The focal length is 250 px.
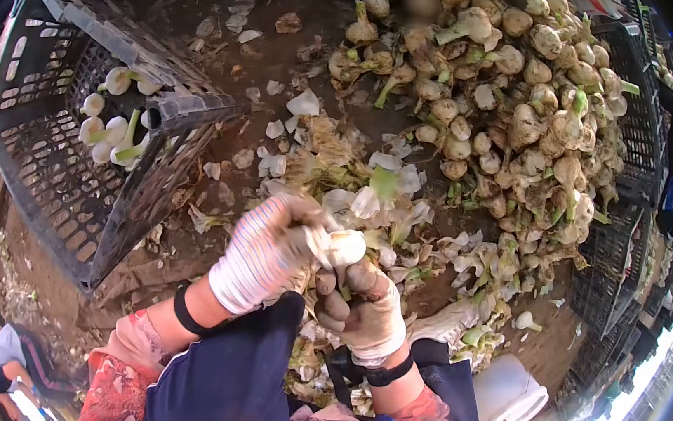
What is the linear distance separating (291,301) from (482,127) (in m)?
0.44

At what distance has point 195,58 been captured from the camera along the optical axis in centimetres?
35.1

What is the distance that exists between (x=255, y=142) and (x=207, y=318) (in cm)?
31.1

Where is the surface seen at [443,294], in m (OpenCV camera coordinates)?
(0.263, 0.203, 0.553)

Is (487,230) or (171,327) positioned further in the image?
(487,230)

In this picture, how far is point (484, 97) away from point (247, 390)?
20.16 inches

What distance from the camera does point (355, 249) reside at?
0.830ft

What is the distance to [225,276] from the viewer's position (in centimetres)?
23.3

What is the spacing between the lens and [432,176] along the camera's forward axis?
46.0cm

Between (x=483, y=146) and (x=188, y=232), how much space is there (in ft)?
2.01

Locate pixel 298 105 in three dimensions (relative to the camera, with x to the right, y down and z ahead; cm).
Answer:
(-6.1, -17.3, 38.7)

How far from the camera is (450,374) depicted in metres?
0.40

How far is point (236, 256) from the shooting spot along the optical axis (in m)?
0.22

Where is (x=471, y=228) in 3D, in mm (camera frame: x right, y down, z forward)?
(293, 37, 494)

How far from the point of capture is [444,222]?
48.6 centimetres

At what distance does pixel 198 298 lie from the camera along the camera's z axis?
9.02 inches

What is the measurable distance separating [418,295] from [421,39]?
0.52 meters

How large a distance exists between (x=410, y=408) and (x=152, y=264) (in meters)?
0.61

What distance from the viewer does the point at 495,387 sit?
1.815 feet
